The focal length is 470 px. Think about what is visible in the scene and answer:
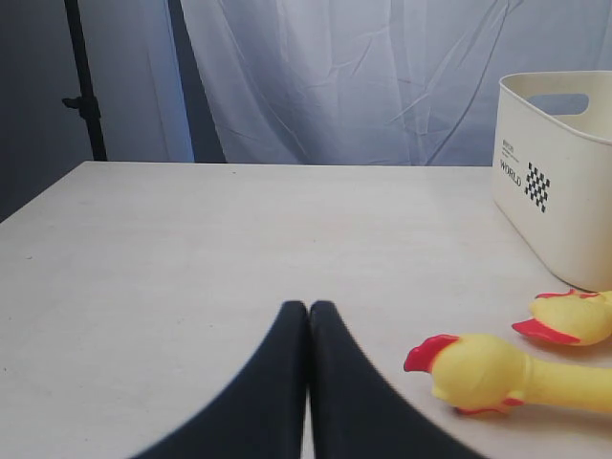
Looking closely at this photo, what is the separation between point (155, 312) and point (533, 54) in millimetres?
660

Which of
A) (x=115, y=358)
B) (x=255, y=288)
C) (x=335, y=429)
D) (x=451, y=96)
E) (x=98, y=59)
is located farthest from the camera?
(x=98, y=59)

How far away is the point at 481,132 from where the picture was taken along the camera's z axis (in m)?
0.797

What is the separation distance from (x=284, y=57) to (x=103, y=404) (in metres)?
0.642

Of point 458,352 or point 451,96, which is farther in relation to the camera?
point 451,96

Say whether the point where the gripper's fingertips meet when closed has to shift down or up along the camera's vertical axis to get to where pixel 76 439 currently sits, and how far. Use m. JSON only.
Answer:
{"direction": "down", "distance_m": 0.121}

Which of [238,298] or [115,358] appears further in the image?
[238,298]

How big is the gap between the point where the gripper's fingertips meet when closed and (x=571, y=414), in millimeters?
283

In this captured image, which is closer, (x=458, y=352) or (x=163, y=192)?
(x=458, y=352)

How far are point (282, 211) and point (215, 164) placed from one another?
7.44 inches

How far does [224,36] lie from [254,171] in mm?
316

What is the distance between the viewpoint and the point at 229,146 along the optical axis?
0.992 m

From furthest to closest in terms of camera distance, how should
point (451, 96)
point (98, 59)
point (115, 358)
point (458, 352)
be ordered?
point (98, 59) > point (451, 96) > point (115, 358) > point (458, 352)

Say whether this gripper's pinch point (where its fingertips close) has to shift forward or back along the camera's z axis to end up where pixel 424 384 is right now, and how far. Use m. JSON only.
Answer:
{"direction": "forward", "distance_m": 0.224}

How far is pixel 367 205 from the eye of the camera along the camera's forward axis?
0.587 m

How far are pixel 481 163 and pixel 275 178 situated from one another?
0.384 meters

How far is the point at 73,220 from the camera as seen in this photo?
578 millimetres

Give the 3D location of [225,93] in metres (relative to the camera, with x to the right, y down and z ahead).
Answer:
(-0.157, -0.226, 0.927)

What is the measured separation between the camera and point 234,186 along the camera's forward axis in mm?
647

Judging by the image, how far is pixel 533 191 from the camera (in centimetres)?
45.1

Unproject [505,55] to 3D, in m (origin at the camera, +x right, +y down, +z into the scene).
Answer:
(0.309, -0.235, 0.734)

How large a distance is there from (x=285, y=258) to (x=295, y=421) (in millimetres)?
422

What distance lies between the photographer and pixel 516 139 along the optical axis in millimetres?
479

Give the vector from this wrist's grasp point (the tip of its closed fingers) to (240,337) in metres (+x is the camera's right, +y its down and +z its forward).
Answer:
(-0.055, 0.075, 0.272)

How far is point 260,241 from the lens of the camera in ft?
1.712

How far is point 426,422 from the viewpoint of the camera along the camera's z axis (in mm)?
69

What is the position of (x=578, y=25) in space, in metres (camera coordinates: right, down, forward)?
(0.405, -0.271, 0.705)
